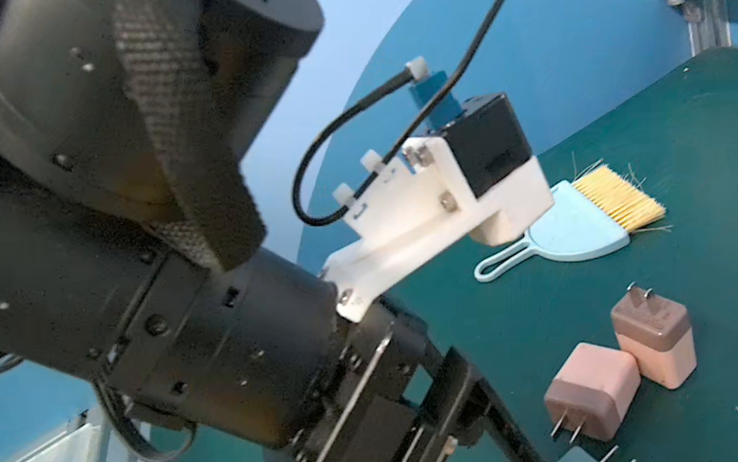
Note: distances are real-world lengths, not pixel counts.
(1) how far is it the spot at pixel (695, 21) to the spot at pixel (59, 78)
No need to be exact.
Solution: It's about 74 cm.
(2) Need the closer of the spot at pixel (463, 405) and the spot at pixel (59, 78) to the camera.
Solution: The spot at pixel (59, 78) is the nearer one.
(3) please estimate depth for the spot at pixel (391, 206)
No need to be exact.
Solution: The depth is 20 cm.
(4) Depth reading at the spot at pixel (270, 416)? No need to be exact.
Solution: Estimated at 18 cm.
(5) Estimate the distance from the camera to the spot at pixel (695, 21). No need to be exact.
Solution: It's roughly 67 cm from the lens.
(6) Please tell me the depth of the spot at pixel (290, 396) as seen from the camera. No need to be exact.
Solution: Close to 18 cm.
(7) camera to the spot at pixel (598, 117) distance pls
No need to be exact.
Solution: 67 cm from the camera.
